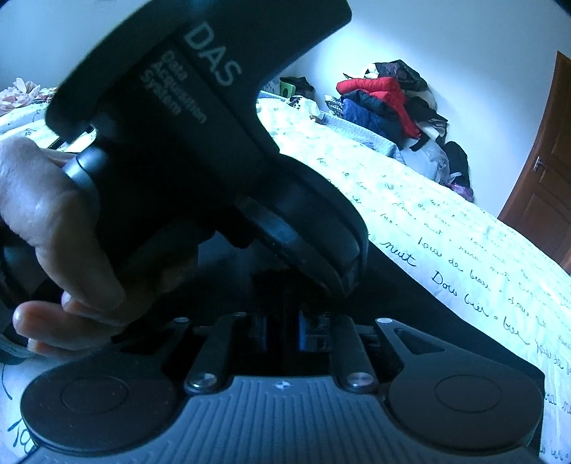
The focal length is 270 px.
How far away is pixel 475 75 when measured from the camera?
1.54 meters

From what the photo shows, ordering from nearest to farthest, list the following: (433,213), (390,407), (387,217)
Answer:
(390,407) → (387,217) → (433,213)

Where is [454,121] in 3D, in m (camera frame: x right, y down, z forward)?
(1.461, -1.036, 1.847)

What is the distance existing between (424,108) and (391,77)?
1.307 ft

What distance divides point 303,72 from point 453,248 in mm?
3135

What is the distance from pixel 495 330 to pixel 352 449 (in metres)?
0.26

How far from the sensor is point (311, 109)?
3.521 ft

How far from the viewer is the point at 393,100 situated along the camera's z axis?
1.63 m

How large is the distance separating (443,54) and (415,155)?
114.4 cm

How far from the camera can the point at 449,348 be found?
0.06 metres

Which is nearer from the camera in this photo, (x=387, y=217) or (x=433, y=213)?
(x=387, y=217)

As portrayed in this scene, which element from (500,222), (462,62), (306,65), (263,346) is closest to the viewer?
(263,346)

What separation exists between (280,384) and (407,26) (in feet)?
9.63

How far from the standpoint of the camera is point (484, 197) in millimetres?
1848

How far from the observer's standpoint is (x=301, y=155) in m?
0.45

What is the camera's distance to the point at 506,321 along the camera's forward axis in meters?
0.21

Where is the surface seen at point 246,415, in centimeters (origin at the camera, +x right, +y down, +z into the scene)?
(-0.8, 3.5, 4.5)

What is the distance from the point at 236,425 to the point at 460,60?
271.1 centimetres

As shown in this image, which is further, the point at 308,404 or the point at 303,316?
the point at 303,316

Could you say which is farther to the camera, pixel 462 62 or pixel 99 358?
pixel 462 62

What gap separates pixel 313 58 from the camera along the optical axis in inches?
101.66

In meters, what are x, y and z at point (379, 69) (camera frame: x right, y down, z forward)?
(0.758, -1.403, 1.786)

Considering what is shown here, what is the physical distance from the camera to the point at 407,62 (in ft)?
6.33
